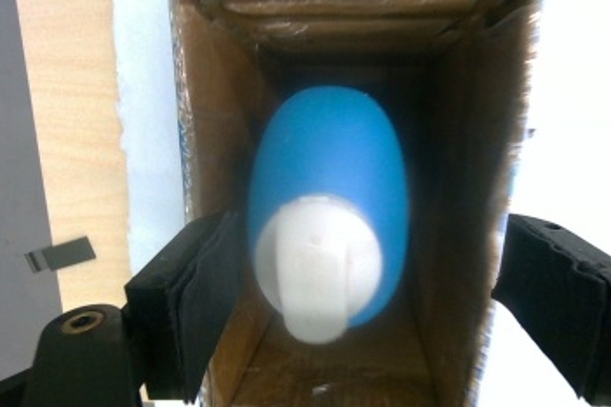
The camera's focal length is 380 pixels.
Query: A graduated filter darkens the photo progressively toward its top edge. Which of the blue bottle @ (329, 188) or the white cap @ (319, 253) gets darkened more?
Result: The blue bottle.
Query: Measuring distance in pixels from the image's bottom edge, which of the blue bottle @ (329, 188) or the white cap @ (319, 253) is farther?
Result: The blue bottle.
